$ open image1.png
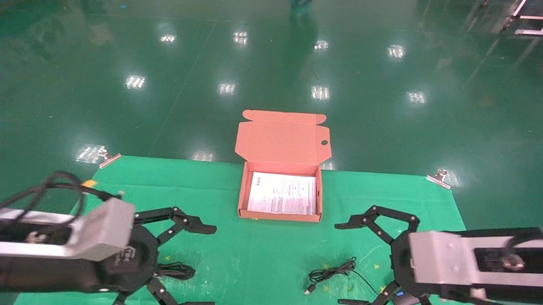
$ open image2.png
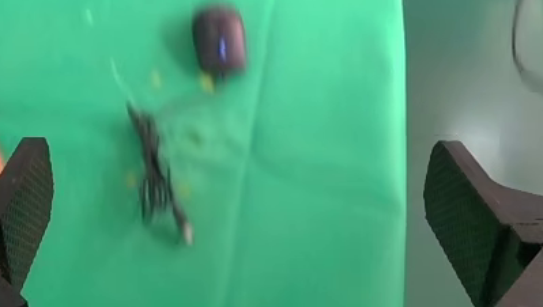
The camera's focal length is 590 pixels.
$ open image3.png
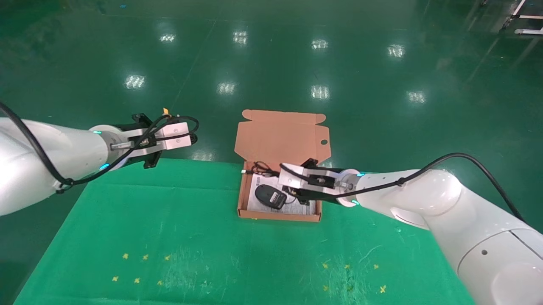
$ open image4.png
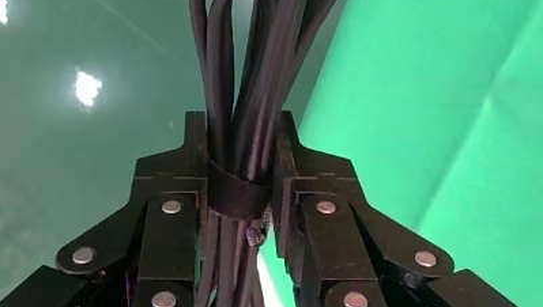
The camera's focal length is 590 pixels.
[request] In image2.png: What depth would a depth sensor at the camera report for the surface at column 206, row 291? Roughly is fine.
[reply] approx. 501 mm
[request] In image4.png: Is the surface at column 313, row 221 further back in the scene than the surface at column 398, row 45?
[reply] no
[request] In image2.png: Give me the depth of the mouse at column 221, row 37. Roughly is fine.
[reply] approx. 609 mm
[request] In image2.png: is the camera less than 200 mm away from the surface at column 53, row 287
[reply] no
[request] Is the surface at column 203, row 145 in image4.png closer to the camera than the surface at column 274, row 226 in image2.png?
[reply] yes
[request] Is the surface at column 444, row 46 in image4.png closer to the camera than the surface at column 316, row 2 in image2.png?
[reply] yes
